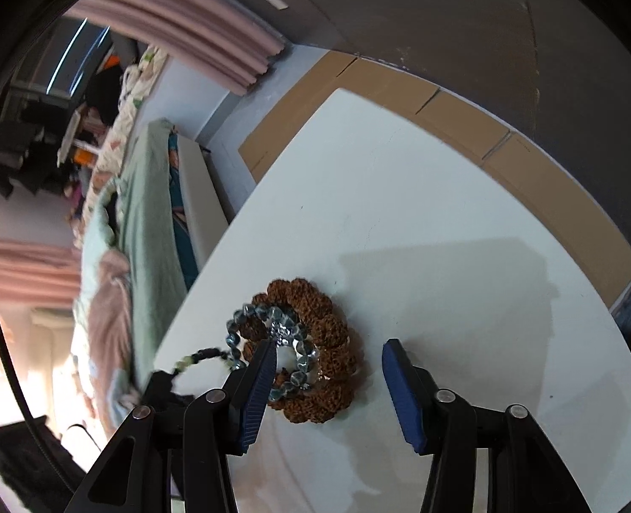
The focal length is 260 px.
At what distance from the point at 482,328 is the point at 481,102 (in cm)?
68.7

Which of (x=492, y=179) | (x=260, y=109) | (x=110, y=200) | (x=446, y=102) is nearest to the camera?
(x=492, y=179)

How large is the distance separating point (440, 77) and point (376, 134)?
0.663 meters

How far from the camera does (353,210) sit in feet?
0.511

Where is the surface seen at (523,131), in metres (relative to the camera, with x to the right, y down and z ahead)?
(0.485, -0.316, 0.422)

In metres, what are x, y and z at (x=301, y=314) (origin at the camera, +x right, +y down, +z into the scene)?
(-0.008, 0.033, 0.145)

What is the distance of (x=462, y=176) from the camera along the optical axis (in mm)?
115

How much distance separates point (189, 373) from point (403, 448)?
24.3cm

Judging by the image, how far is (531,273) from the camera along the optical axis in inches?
3.40

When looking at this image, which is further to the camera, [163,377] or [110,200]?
[110,200]

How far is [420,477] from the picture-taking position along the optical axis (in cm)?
9.4

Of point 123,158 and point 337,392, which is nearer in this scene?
point 337,392

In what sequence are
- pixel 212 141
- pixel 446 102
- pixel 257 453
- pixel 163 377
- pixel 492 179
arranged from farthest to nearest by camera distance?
pixel 212 141 > pixel 446 102 > pixel 257 453 > pixel 163 377 > pixel 492 179

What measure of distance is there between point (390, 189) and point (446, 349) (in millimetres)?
92

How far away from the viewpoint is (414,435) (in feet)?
0.207

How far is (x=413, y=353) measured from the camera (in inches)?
4.59

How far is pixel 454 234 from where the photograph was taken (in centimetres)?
11.5

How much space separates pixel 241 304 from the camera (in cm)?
20.9

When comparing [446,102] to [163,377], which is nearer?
[163,377]

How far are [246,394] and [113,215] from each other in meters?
0.957

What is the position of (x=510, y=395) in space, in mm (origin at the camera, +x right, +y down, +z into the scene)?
(88, 60, 80)

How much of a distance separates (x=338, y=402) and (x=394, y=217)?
10.3 centimetres

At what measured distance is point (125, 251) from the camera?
60.2 centimetres
